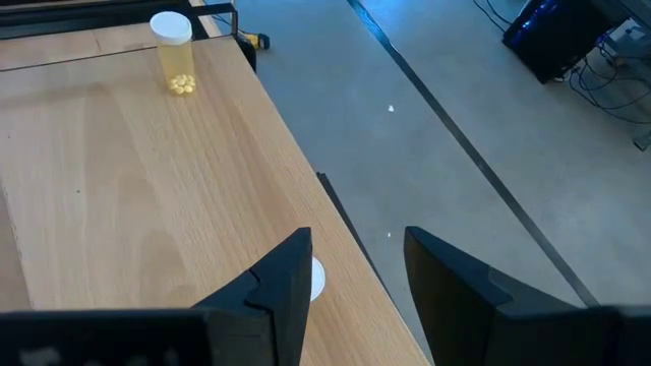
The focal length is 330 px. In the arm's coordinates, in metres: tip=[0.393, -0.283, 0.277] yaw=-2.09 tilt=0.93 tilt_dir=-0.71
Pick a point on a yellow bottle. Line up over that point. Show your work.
Yellow bottle: at (174, 53)
Spot straight below the gripper: (297, 313)
Error right in the picture: about -0.111 m
Error up in the picture: about 0.166 m
Picture right, in the arm's axes = (cos(yaw), sin(yaw)) = (cos(-2.09), sin(-2.09)) = (-0.496, -0.868)
Picture up, in the arm's axes = (-sin(yaw), cos(yaw)) = (0.868, -0.496)
Move = error right * picture right + error up * picture up = -0.111 * (-0.496, -0.868) + 0.166 * (0.868, -0.496) = (0.199, 0.014) m
Target = tip + move = (0.393, -0.283) + (0.199, 0.014) = (0.592, -0.269) m
Distance to move = sqrt(0.199^2 + 0.014^2) = 0.199 m
Already lined up (within 0.02 m)? 0.199 >= 0.02, so no
